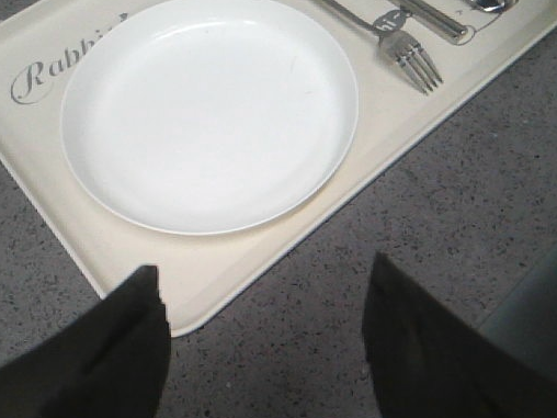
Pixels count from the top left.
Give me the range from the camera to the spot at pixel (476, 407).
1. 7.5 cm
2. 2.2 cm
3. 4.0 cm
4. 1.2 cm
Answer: 1
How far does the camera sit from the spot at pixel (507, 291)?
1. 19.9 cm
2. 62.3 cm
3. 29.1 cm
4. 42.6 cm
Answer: 3
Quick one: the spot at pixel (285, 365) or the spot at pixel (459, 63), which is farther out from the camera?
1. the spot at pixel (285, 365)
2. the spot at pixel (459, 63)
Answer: 2
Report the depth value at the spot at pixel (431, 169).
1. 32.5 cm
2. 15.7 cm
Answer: 1
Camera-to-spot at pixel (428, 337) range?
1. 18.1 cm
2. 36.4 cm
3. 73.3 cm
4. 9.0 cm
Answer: 4
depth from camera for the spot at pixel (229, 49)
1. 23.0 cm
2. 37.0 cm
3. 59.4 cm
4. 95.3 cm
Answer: 2
